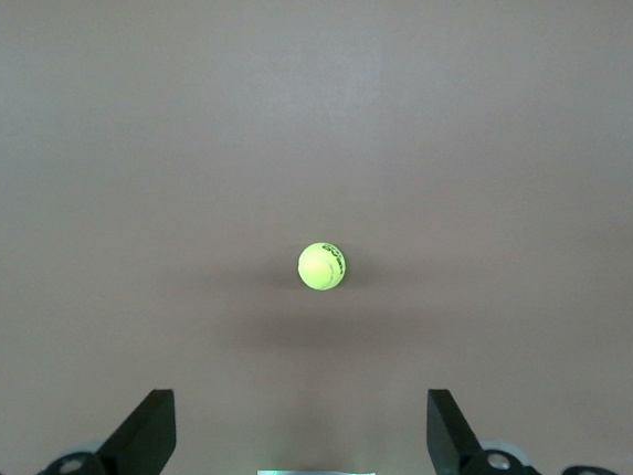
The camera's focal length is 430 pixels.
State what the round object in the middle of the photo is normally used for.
It is normally hit back and forth with rackets in a game of tennis.
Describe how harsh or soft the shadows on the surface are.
Soft and diffuse
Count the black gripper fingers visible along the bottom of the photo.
Two
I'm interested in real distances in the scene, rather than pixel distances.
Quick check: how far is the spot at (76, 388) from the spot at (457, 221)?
65 centimeters
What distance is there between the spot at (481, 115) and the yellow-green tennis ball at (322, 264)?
30 centimeters
